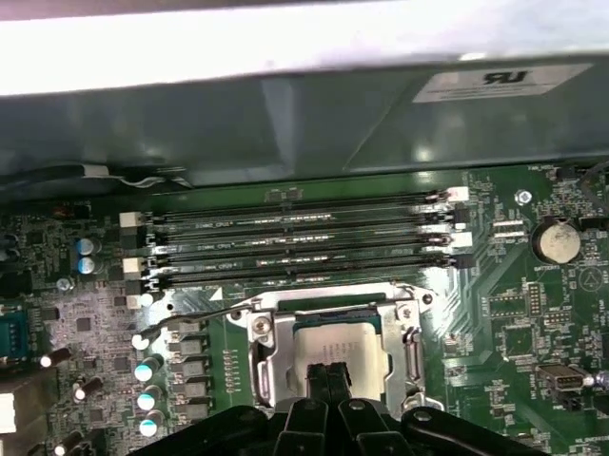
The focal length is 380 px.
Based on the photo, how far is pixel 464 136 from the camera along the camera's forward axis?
4.84 inches

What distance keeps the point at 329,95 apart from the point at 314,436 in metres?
0.08

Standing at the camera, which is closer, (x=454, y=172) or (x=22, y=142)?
(x=22, y=142)

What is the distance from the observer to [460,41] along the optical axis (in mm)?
64

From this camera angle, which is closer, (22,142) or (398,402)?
(22,142)

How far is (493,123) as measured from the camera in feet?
0.36

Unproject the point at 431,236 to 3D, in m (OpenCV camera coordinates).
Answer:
(0.062, 0.001, 0.184)

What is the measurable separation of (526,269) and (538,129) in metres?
0.09

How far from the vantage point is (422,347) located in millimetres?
186

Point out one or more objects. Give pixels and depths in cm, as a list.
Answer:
- green motherboard (496, 314): 18.9 cm
- square metal-framed socket (262, 365): 18.0 cm

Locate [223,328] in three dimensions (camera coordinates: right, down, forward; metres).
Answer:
(-0.040, 0.047, 0.186)

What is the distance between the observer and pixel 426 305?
0.19 metres

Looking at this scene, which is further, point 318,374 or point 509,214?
point 509,214

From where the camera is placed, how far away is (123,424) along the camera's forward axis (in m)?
0.19

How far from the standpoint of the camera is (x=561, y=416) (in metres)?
0.19

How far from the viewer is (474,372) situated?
18.9 cm

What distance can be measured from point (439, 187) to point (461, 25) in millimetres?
130

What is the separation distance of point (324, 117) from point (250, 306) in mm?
115
